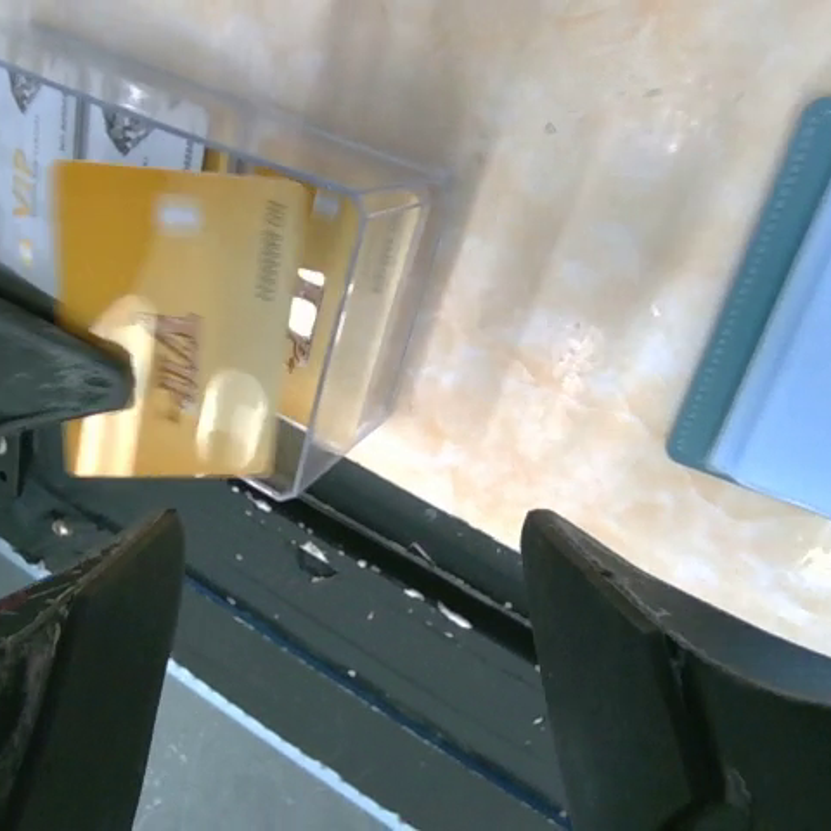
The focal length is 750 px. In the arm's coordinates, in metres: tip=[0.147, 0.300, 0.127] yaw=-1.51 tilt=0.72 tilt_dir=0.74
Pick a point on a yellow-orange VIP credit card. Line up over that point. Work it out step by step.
Yellow-orange VIP credit card: at (175, 241)
Where the gripper would land: (526, 384)
Error right in the picture ≈ -0.053 m
Error up in the picture ≈ 0.050 m
Picture right, in the arm's axes = (cos(yaw), sin(yaw)) = (cos(-1.51), sin(-1.51)) = (0.061, -0.998)
Picture up, in the arm's axes = (-sin(yaw), cos(yaw)) = (0.998, 0.061)
Move = error right * picture right + error up * picture up = -0.053 * (0.061, -0.998) + 0.050 * (0.998, 0.061) = (0.047, 0.056) m
Target = tip + move = (0.147, 0.300) + (0.047, 0.056) = (0.194, 0.356) m
Distance to move = sqrt(0.047^2 + 0.056^2) = 0.073 m
Lined up before the move (within 0.02 m)? 0.073 >= 0.02, so no
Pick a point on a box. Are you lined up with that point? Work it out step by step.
Box: at (23, 87)
Where the gripper would land: (526, 384)
Error right in the picture ≈ -0.185 m
Error up in the picture ≈ 0.093 m
Picture right, in the arm's axes = (cos(yaw), sin(yaw)) = (cos(-1.51), sin(-1.51)) = (0.061, -0.998)
Picture up, in the arm's axes = (-sin(yaw), cos(yaw)) = (0.998, 0.061)
Move = error right * picture right + error up * picture up = -0.185 * (0.061, -0.998) + 0.093 * (0.998, 0.061) = (0.082, 0.190) m
Target = tip + move = (0.147, 0.300) + (0.082, 0.190) = (0.229, 0.490) m
Distance to move = sqrt(0.082^2 + 0.190^2) = 0.207 m
Lined up (within 0.02 m)? 0.207 >= 0.02, so no
